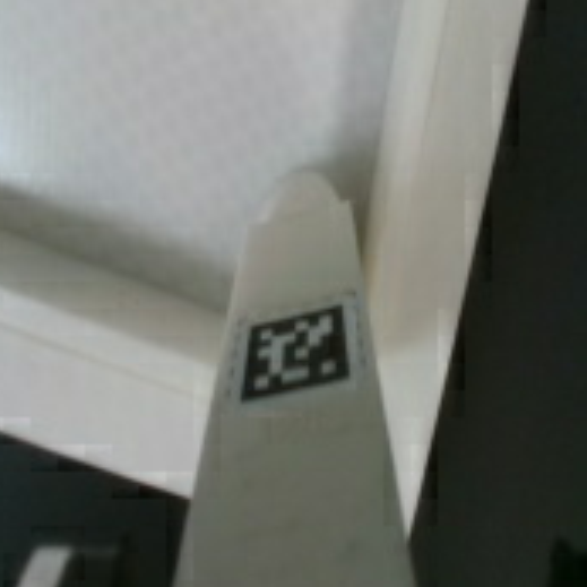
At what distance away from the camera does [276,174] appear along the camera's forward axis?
0.18 m

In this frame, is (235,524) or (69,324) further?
(69,324)

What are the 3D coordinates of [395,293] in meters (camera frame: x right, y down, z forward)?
(0.031, 0.000, 0.161)

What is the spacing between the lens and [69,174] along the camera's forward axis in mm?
180

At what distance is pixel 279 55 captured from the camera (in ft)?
0.56

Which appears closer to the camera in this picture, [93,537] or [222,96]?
[222,96]

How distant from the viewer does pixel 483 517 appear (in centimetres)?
20.6

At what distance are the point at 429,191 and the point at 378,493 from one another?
92 millimetres

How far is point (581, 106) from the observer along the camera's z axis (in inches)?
6.95

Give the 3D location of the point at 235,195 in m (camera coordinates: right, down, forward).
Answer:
(-0.019, -0.019, 0.181)

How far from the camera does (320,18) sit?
0.558ft

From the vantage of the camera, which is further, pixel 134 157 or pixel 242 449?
pixel 134 157

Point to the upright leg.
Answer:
[303, 507]

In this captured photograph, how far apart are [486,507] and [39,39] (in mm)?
183

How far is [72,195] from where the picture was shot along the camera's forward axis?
18.1 cm

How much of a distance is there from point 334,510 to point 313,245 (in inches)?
2.76

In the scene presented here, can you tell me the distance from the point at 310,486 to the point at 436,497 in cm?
14.1

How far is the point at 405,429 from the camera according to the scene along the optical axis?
0.556ft
